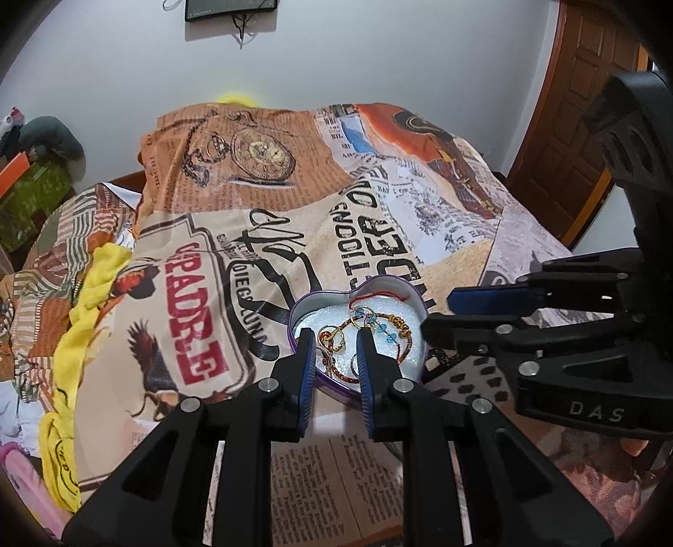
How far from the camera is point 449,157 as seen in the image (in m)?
0.516

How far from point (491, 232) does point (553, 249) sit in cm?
12.7

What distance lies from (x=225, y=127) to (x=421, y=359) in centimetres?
46.9

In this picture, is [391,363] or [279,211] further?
[279,211]

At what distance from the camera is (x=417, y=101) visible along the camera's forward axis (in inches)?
47.95

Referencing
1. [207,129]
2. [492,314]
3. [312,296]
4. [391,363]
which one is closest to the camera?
[391,363]

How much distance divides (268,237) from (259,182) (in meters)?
0.162

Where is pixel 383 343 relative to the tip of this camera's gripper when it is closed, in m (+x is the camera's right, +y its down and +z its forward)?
(0.032, 0.016, 0.043)

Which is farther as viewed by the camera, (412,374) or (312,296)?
(312,296)

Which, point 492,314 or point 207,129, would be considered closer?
point 492,314

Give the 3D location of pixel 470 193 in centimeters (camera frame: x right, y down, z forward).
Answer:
(25.2, -14.8, 43.0)

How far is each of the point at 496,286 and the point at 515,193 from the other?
2.198 m

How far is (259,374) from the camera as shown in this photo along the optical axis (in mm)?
177

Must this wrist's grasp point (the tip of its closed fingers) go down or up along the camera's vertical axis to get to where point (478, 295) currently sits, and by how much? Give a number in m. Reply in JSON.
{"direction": "up", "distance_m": 0.021}

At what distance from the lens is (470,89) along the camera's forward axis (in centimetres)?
118.5

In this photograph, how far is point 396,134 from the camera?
22.12 inches

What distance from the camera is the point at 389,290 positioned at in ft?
0.653

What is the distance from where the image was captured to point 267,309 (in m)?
0.199

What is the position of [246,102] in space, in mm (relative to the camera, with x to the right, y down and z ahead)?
(-436, -810, 997)

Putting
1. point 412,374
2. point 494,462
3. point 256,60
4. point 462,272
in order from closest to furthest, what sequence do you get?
point 494,462
point 412,374
point 462,272
point 256,60

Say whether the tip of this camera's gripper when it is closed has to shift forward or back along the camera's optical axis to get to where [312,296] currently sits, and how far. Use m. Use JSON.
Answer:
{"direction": "forward", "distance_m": 0.052}

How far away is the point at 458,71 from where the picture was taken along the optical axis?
3.544 ft

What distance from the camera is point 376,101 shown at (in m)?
1.175

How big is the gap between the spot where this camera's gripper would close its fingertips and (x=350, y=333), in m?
0.048

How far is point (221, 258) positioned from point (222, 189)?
19.0cm

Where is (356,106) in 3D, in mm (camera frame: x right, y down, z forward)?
(55, -465, 622)

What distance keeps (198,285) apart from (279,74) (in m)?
1.201
